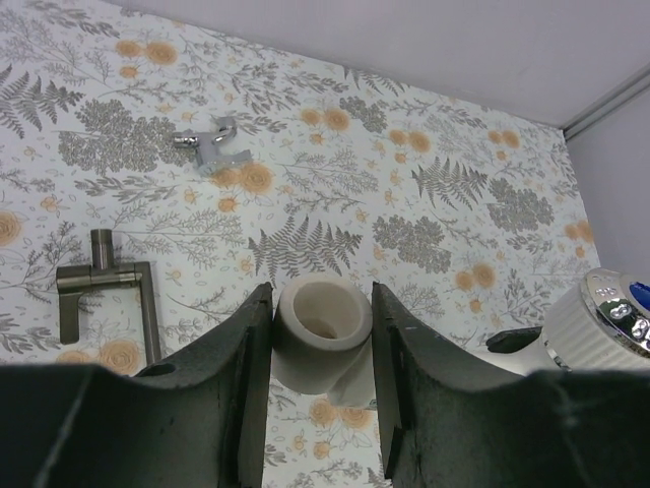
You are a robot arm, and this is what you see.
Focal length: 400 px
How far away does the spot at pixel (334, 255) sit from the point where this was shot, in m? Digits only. 0.525
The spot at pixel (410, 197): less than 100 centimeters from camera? yes
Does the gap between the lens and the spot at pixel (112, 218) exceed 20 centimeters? yes
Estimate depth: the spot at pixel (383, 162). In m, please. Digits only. 0.612
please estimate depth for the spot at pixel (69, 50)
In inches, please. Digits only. 19.5
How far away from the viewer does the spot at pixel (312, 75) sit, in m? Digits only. 0.624
